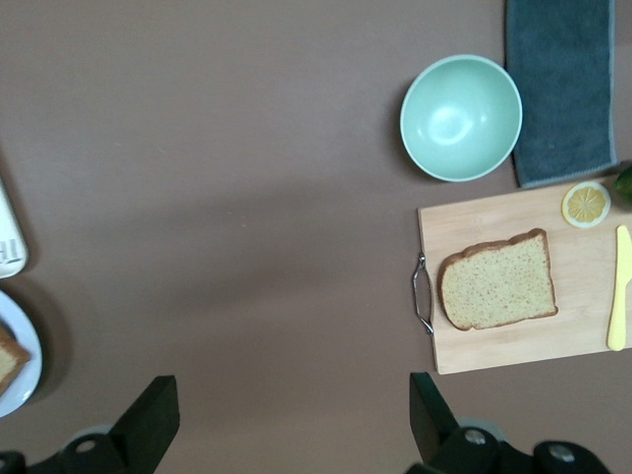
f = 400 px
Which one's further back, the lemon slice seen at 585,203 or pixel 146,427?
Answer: lemon slice seen at 585,203
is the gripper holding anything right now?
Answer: no, its jaws are open and empty.
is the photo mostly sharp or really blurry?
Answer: mostly sharp
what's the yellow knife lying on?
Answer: the wooden cutting board
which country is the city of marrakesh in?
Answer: marrakesh is in morocco.
